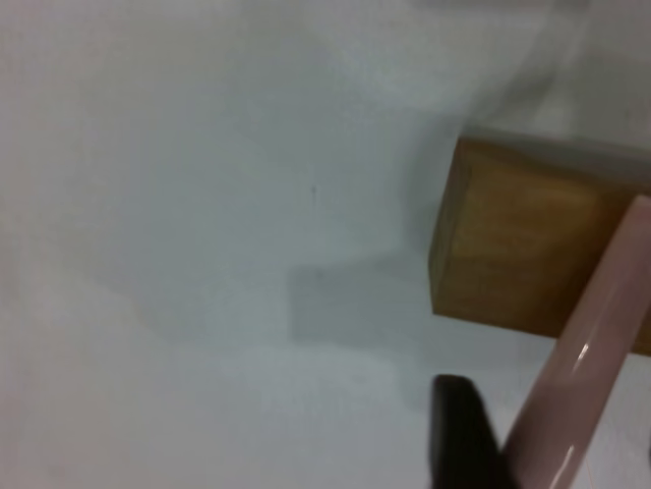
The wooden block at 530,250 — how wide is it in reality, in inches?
1.3 inches
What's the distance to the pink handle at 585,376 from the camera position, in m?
0.111 meters
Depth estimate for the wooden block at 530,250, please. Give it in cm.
12.0 centimeters
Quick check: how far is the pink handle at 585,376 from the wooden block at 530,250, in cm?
2.5 centimeters
